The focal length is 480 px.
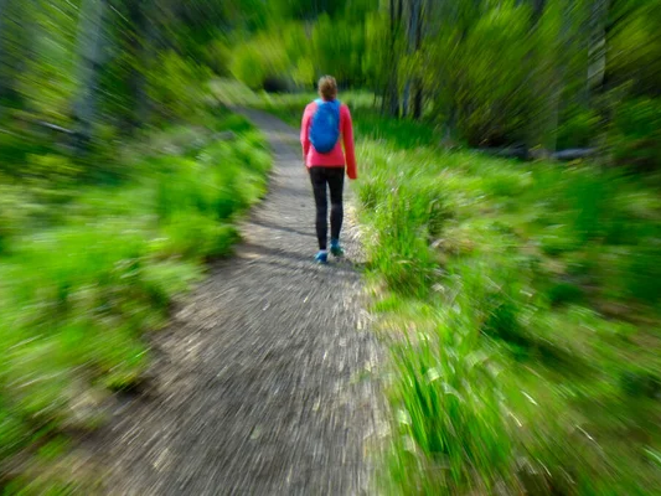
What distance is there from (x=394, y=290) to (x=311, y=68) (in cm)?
2612

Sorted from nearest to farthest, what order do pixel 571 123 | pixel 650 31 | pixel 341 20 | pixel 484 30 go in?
pixel 650 31 < pixel 571 123 < pixel 484 30 < pixel 341 20

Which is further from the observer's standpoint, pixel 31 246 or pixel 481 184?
pixel 481 184

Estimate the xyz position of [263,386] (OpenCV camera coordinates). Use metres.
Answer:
(-0.39, 0.80, 2.74)

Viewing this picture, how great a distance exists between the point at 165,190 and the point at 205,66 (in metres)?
4.72

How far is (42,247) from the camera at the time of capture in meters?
3.88

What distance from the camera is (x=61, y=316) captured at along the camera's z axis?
282 centimetres

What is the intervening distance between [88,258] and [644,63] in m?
6.08

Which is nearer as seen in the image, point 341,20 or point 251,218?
point 251,218

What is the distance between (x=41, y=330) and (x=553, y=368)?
9.36ft

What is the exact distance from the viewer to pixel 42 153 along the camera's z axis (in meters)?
6.96

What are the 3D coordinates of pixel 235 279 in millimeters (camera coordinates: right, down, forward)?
(-898, 297, 4442)

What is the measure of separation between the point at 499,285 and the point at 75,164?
6.47 meters

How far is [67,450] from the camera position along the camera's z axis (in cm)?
201

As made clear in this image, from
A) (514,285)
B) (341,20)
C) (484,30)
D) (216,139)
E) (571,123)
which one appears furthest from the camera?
(341,20)

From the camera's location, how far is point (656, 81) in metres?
5.52

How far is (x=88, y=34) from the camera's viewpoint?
6.93 meters

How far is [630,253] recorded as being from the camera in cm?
375

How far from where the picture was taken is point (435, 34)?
10464mm

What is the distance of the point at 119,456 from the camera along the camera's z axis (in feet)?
6.79

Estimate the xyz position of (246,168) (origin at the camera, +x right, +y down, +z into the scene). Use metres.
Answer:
(-1.77, -1.67, 9.92)

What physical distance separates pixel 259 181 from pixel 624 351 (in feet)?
23.8

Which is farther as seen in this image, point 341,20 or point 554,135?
point 341,20
